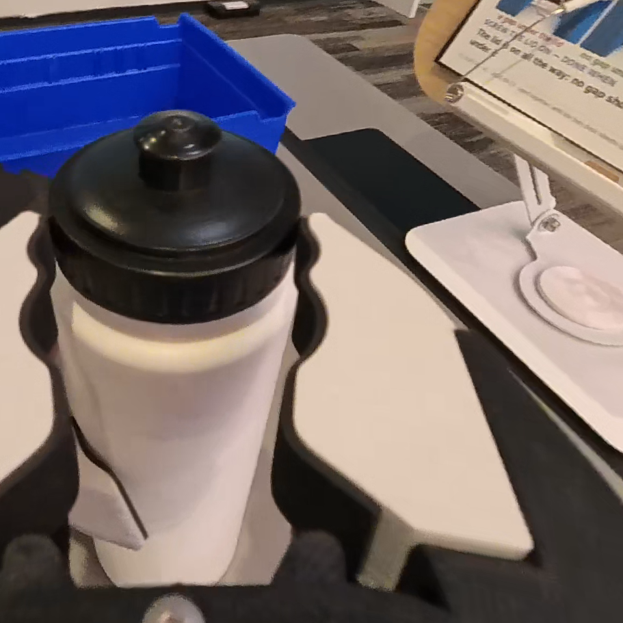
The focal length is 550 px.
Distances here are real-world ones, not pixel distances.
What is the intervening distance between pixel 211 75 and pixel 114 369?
43.9 centimetres

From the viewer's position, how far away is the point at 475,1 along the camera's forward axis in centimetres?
38.4

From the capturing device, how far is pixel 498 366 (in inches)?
3.75

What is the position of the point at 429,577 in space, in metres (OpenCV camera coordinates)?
(0.011, 0.028, 0.068)

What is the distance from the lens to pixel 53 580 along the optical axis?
5.5 centimetres

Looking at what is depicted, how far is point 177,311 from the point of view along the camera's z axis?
12.3 centimetres

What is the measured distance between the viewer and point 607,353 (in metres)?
0.441

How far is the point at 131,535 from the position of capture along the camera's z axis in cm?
17.4

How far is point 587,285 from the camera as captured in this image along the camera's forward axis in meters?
0.476

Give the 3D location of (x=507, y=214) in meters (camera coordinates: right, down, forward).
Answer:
(0.163, -0.092, 0.539)

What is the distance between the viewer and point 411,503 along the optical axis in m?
0.073

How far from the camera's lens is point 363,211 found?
50.9cm

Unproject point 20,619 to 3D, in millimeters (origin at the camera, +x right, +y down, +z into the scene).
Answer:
(-27, 28, 50)
